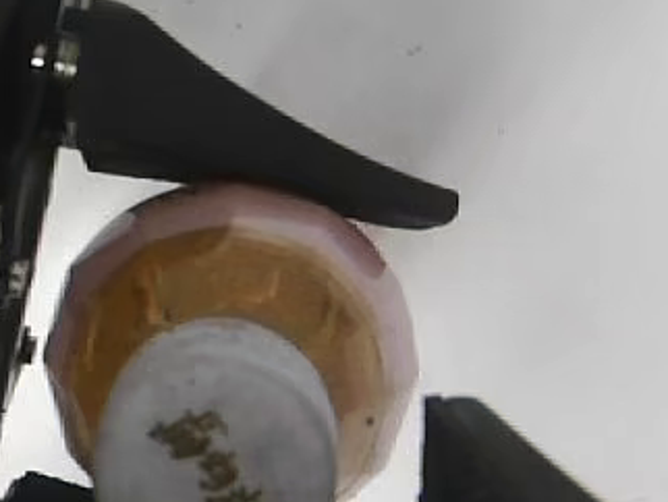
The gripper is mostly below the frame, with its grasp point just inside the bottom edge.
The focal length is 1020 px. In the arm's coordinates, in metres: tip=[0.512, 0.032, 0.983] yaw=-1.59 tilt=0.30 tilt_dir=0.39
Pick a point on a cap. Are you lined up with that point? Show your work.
Cap: pixel (216, 453)
Spot straight below the gripper: (190, 480)
Offset right in the picture ≈ 0.004 m
Offset up in the picture ≈ 0.006 m
Picture right, in the arm's axes = (cos(yaw), sin(yaw)) = (cos(-1.59), sin(-1.59)) = (-0.019, -1.000)
Picture up, in the arm's axes = (-sin(yaw), cos(yaw)) = (1.000, -0.019)
Move = offset right · picture right + offset up · picture up = 0.004 · (-0.019, -1.000) + 0.006 · (1.000, -0.019) = (0.006, -0.004) m
Goal = tip + move = (0.512, 0.032) + (0.006, -0.004) = (0.518, 0.028) m
Distance to move = √(0.006² + (-0.004)²) = 0.007 m
Lined up (within 0.02 m)? 0.007 < 0.02, so yes
